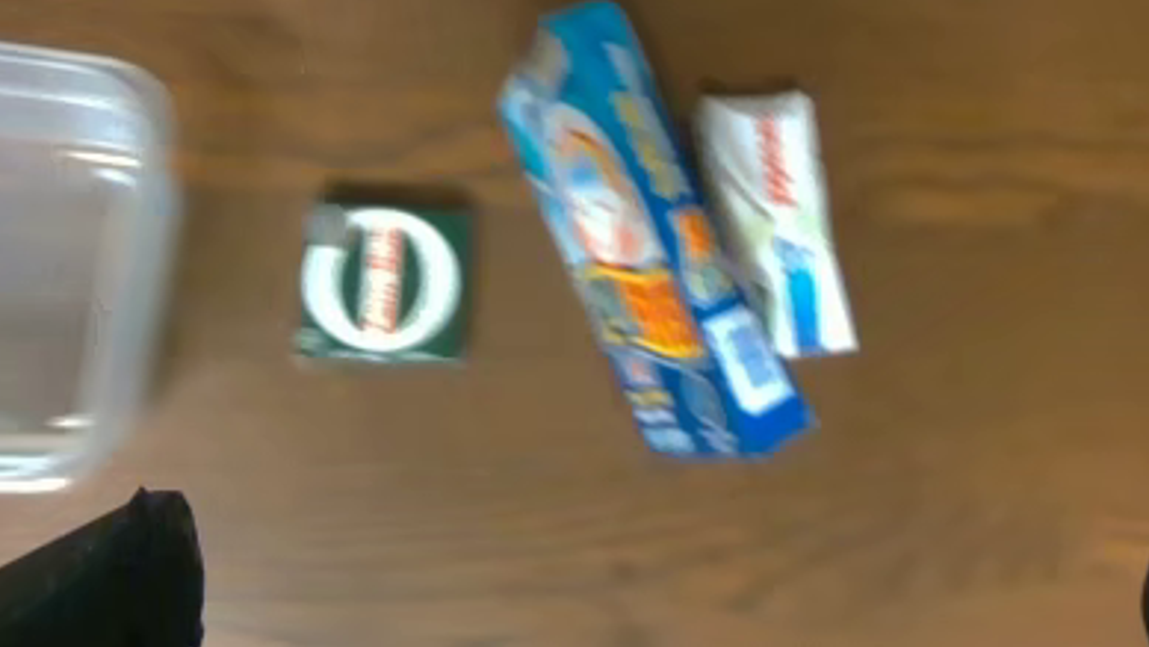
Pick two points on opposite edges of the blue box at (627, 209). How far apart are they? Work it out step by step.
Physical size ~ 17.1 cm
Edge pixels: (541, 25), (742, 456)
Size in the image = sqrt((742 - 541)**2 + (456 - 25)**2) = 476 px
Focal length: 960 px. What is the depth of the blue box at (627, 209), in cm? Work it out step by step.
Depth = focal length * physical size / size in the image = 960 * 17.1 / 476 = 34.5 cm
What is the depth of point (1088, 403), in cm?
49.6
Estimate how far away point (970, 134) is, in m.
0.505
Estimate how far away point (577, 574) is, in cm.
40.6
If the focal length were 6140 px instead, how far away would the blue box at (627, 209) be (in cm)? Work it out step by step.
Depth = focal length * physical size / size in the image = 6140 * 17.1 / 476 = 220.6 cm
